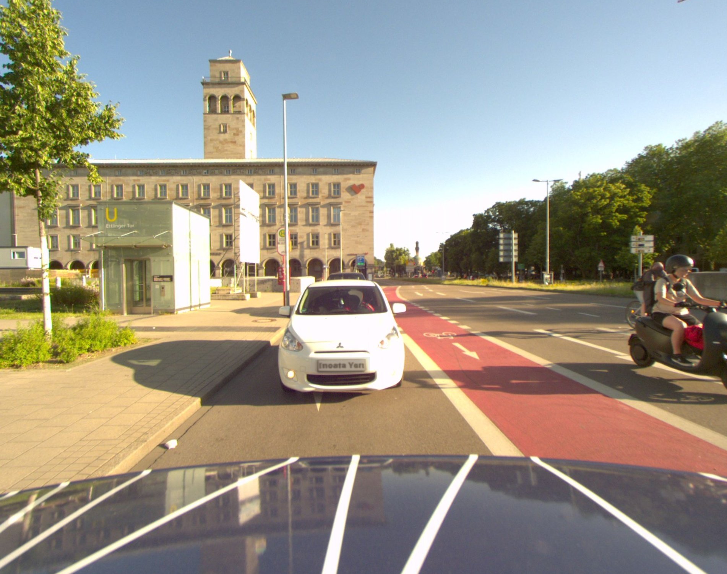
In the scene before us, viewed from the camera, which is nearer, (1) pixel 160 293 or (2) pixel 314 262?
(1) pixel 160 293

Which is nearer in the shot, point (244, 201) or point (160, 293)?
point (160, 293)

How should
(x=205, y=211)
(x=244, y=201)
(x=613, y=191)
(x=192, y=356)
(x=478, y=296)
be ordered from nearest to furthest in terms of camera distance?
(x=192, y=356) → (x=244, y=201) → (x=478, y=296) → (x=613, y=191) → (x=205, y=211)

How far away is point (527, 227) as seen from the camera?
78101 mm

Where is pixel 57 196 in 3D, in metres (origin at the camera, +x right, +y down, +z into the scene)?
(-5.97, -1.77, 6.64)

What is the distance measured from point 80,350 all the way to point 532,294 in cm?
2255

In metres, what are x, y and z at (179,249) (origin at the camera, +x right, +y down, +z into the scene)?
(-7.10, -1.43, 13.21)

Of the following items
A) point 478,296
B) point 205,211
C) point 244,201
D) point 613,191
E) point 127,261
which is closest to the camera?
point 127,261

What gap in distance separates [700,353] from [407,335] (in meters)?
5.81

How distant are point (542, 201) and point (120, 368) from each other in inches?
3204

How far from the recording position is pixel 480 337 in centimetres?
878

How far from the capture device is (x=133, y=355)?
22.9 feet

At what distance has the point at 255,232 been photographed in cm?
2242

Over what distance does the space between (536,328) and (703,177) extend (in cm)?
6926

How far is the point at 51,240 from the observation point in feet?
183

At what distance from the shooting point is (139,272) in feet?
46.3

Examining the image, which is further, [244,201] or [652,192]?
[652,192]

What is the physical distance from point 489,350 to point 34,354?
8.16m

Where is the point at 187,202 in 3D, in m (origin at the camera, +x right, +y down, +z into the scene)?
(-28.74, -13.69, 55.96)

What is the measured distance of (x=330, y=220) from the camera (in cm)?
5723

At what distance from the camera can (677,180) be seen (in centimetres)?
6052

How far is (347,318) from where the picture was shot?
6.04m

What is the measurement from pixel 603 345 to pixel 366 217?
51.6 metres
